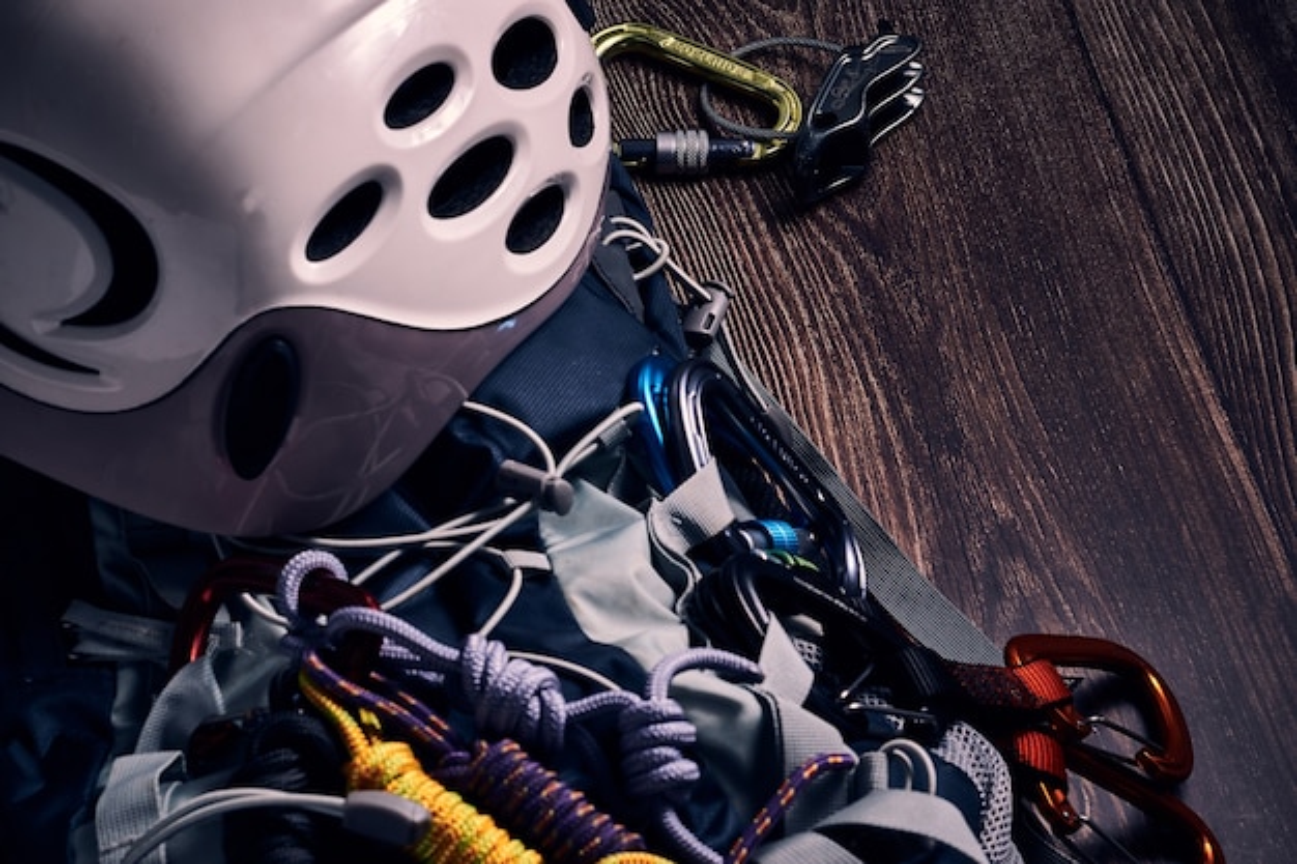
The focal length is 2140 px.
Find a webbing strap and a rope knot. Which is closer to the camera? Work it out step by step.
Webbing strap: at (875, 545), depth ≈ 98.1 cm
Rope knot: at (512, 695), depth ≈ 76.4 cm
Compare the depths: 76.4 < 98.1
Closer to the camera: rope knot
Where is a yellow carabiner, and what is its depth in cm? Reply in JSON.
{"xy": [713, 73], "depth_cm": 115.5}
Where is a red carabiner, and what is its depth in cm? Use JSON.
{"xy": [257, 585], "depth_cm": 81.9}
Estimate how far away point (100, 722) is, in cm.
84.1
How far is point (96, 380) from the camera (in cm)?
80.7
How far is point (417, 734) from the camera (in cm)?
77.0
